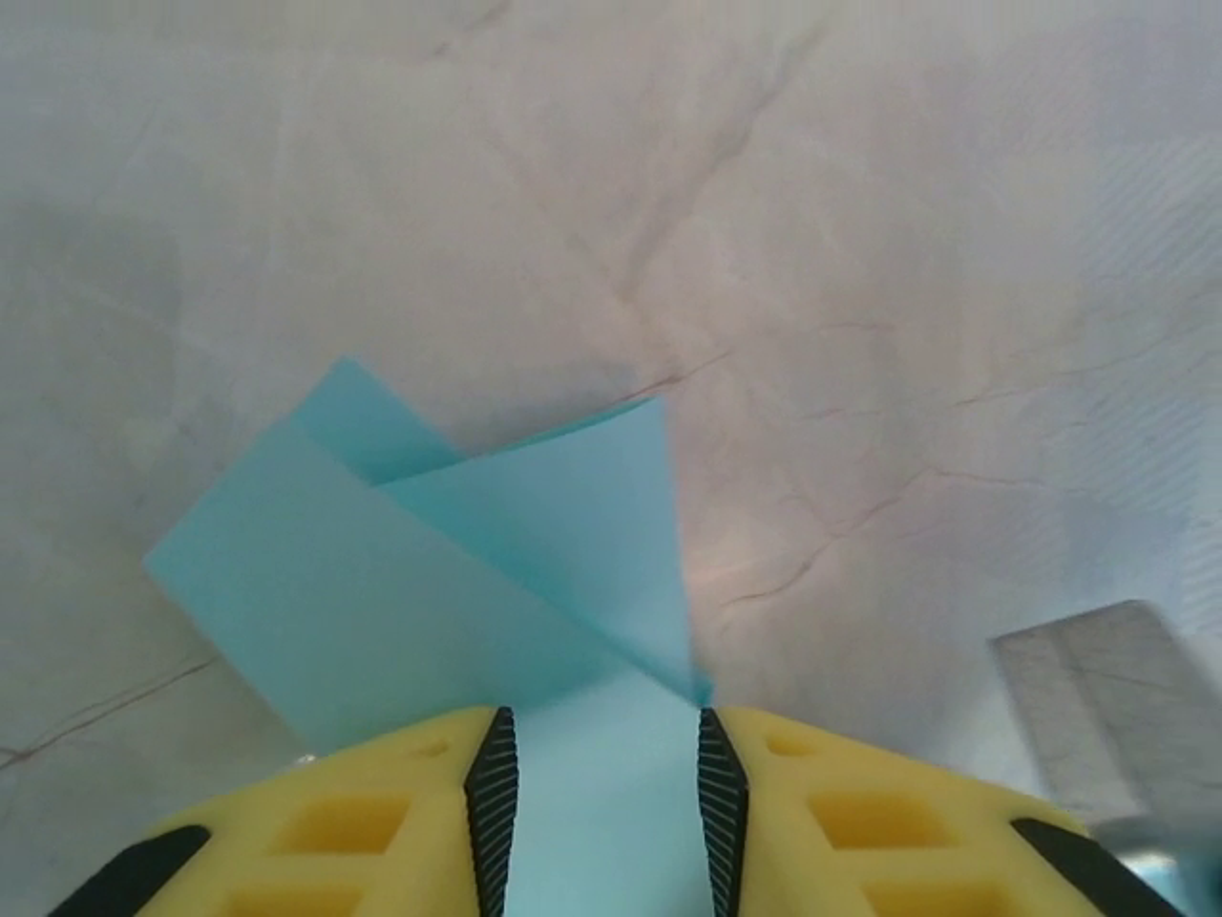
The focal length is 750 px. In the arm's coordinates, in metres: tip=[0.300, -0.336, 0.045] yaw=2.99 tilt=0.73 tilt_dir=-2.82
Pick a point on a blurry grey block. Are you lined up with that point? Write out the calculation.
Blurry grey block: at (1108, 709)
Going straight down, the gripper lands at: (502, 678)
Error right in the image ≈ 0.054 m
Error up in the image ≈ 0.001 m
Image right, in the arm's axes = (cos(yaw), sin(yaw)) = (cos(2.99), sin(2.99)) = (-0.989, 0.151)
Image up, in the arm's axes = (-sin(yaw), cos(yaw)) = (-0.151, -0.989)
Move = error right * image right + error up * image up = 0.054 * (-0.989, 0.151) + 0.001 * (-0.151, -0.989) = (-0.054, 0.007) m
Target = tip + move = (0.300, -0.336) + (-0.054, 0.007) = (0.246, -0.329) m
Length of the move = sqrt((-0.054)^2 + 0.007^2) = 0.054 m
Lined up (within 0.02 m)? 0.054 >= 0.02, so no
